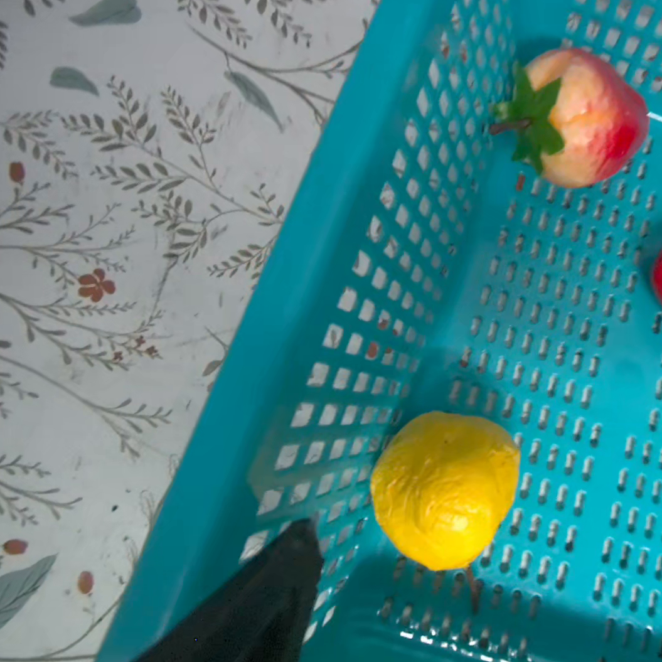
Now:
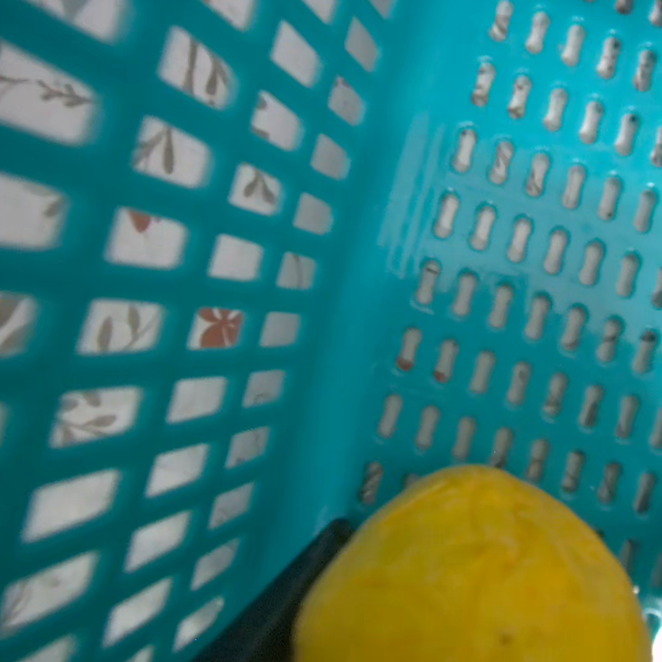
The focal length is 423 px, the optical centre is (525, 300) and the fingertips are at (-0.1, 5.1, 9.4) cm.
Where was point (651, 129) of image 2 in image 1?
[579, 258]
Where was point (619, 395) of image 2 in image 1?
[566, 381]
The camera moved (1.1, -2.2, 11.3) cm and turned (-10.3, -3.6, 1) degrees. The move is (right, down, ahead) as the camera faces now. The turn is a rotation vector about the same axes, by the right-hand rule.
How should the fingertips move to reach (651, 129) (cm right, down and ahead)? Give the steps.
Match in image 1: (579, 258)
Lens distortion: small
Corrected for the turn = (579, 258) rotated by (10.3, 3.6, -1) degrees = (607, 177)
Shift in y = 177 − 129 = 48 px
Pixels from centre = 177 − 300 = -123 px
Depth = (focal length × move down − pixels from centre × move ahead) / shift = (423 × (-2.2) − (-123) × 11.3) / 48 = (-930.6 − (-1389.9)) / 48 = 459.3 / 48 = 9.6 cm
Right of the camera ≈ 2.9 cm
Down from the camera ≈ -3.6 cm
Offset = (right, down, depth) − fingertips = (2.9, -3.6, 9.6) − (-0.1, 5.1, 9.4) = (3.0, -8.7, 0.2) cm
Would closing now pinch that exact spot? no
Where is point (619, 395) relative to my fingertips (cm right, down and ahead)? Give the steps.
Match in image 1: (566, 381)
Lens distortion: small
Corrected for the turn = (566, 381) rotated by (10.3, 3.6, -1) degrees = (593, 303)
Shift in y = 303 − 395 = -92 px
Pixels from centre = 303 − 300 = 3 px
Depth = (focal length × move down − pixels from centre × move ahead) / shift = (423 × (-2.2) − 3 × 11.3) / (-92) = (-930.6 − 33.9) / (-92) = -964.5 / (-92) = 10.5 cm
Right of the camera ≈ 2.4 cm
Down from the camera ≈ 2.2 cm
Offset = (right, down, depth) − fingertips = (2.4, 2.2, 10.5) − (-0.1, 5.1, 9.4) = (2.5, -2.9, 1.1) cm
Would closing now pinch that exact spot? no
